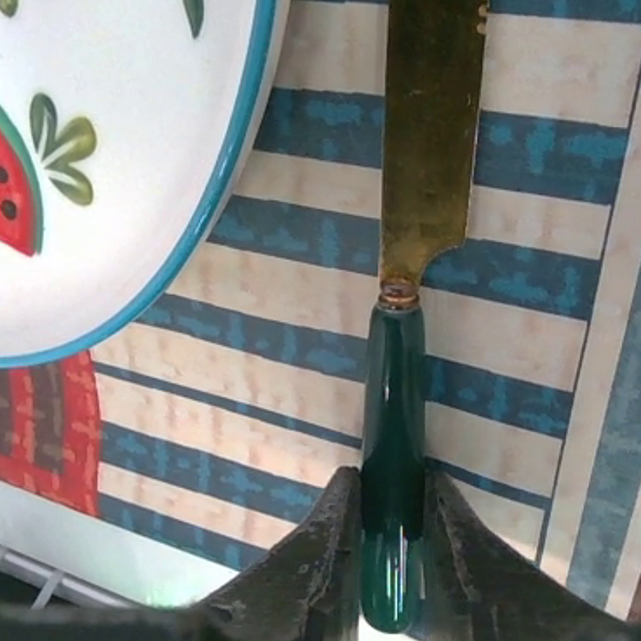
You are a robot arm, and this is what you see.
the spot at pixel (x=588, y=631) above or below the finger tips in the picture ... below
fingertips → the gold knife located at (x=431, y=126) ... 2.9 in
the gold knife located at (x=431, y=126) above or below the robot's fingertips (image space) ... above
